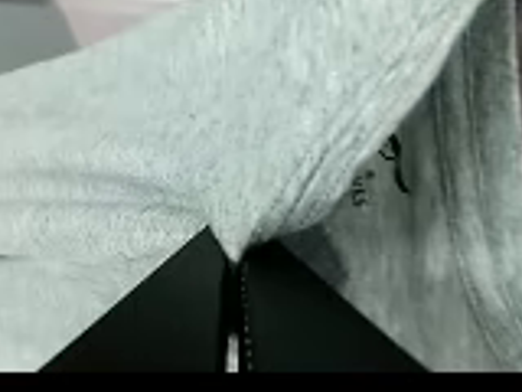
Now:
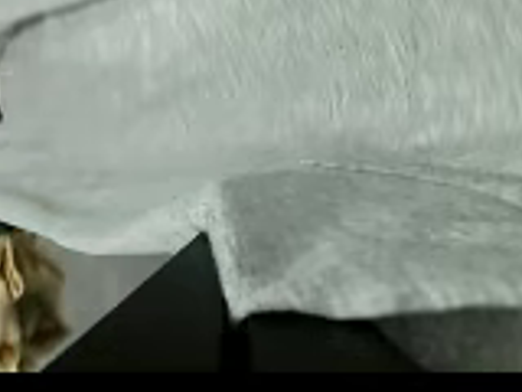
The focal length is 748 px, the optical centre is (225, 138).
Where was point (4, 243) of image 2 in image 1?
out of view
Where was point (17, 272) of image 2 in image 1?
out of view
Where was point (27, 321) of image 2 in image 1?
out of view
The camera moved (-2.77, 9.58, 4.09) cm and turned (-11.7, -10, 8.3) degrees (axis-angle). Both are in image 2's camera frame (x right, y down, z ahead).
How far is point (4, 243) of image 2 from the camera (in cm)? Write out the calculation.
In image 1: out of view, so can't triangulate
Depth by eye ≈ 74.4 cm
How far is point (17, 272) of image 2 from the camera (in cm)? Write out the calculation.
In image 1: out of view, so can't triangulate
Depth by eye ≈ 74.4 cm
